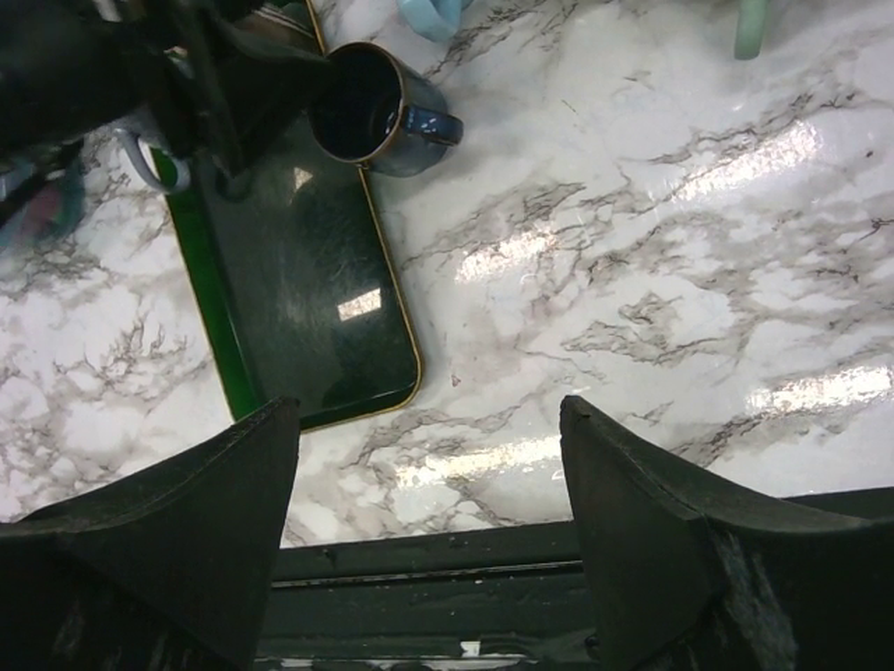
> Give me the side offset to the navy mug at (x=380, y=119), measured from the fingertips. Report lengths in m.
0.038 left
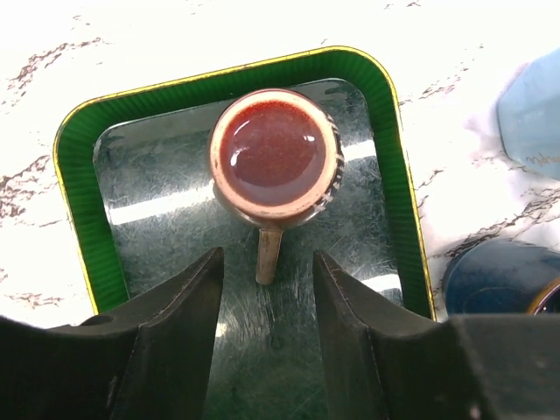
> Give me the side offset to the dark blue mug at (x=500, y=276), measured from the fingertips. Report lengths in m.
0.105 right
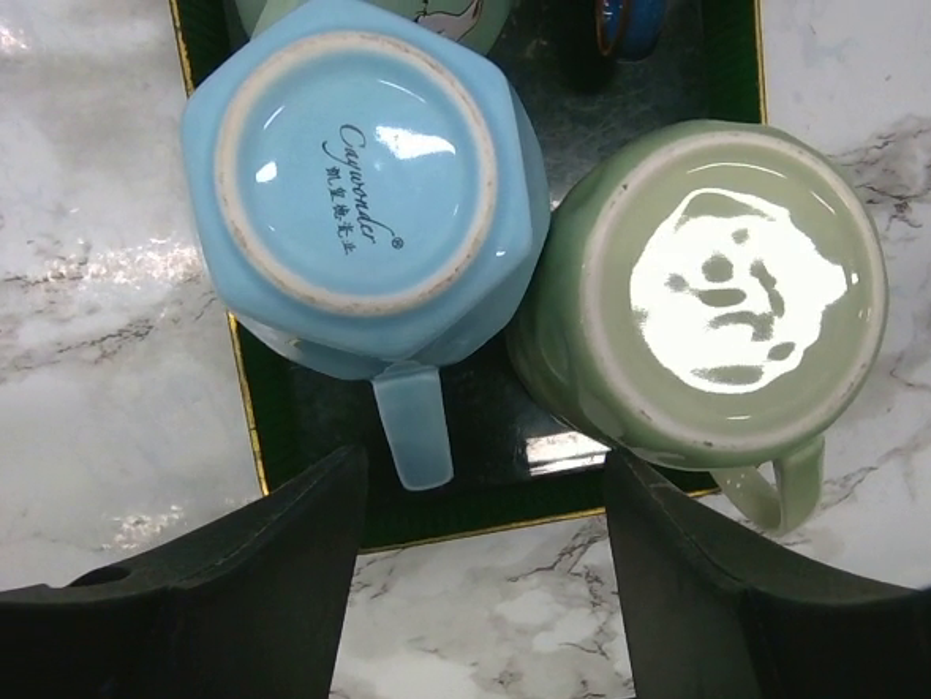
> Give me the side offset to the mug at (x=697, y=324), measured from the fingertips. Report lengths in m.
0.048 right
